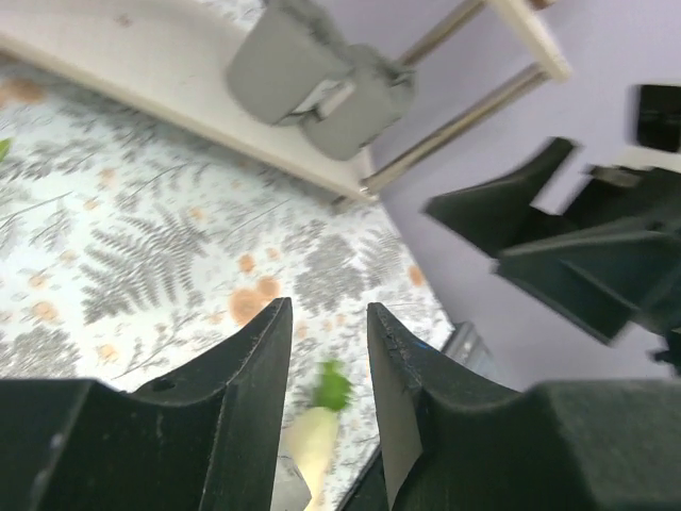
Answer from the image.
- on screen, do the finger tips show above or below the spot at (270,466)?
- Above.
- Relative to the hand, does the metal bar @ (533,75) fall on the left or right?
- Right.
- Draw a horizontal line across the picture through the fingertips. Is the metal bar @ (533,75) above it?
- Yes.
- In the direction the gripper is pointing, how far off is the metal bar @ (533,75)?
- 35.8 centimeters.
